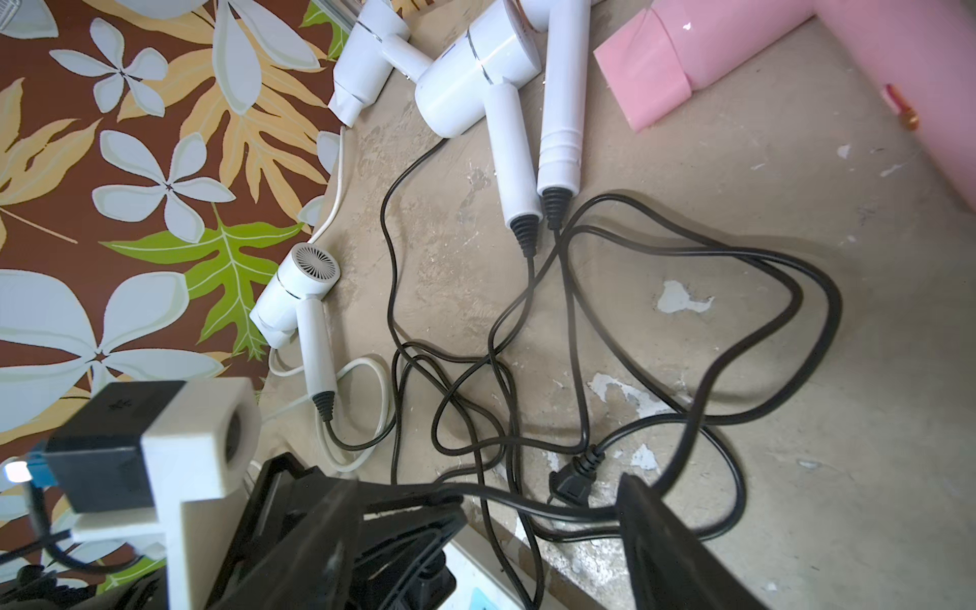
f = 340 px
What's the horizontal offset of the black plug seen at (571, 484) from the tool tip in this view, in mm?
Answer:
56 millimeters to the right.
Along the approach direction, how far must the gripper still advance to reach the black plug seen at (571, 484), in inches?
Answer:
About 3.7 inches.
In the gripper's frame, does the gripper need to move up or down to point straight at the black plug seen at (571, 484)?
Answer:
Down.
